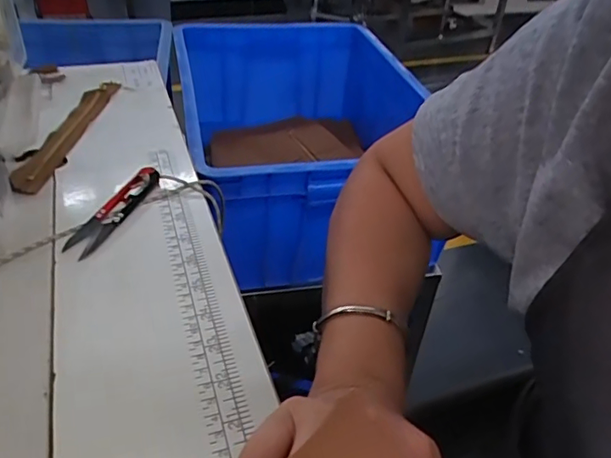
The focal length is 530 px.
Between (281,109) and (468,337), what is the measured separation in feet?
2.126

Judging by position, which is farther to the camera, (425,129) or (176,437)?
(425,129)

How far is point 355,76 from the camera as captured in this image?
99.6 centimetres

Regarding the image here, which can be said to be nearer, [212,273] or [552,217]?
[552,217]

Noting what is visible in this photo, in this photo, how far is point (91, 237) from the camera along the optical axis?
366mm

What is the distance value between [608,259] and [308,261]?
1.562 ft

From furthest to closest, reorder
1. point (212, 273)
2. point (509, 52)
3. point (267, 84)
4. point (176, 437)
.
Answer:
1. point (267, 84)
2. point (212, 273)
3. point (509, 52)
4. point (176, 437)

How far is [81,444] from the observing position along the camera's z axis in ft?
0.837

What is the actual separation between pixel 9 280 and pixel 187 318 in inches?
4.75

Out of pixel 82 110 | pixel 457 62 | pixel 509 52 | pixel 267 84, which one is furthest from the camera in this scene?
pixel 457 62

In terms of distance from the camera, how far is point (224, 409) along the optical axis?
27.5 centimetres

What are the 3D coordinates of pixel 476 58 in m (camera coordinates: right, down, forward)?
(0.850, -0.846, 2.623)

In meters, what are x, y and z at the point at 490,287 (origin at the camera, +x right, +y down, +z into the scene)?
(0.412, 0.129, 1.174)

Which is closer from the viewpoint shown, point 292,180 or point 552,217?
point 552,217

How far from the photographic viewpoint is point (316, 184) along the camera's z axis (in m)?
0.612

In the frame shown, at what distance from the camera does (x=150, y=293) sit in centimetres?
34.3

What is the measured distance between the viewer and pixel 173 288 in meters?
0.343

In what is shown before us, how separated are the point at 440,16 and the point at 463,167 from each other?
2609mm

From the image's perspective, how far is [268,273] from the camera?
2.277ft

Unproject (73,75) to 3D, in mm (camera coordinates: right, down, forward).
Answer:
(-259, -172, 589)

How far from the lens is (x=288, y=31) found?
0.964 m

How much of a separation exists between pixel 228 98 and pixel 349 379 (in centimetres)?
78.8

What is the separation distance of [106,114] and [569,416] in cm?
46.7
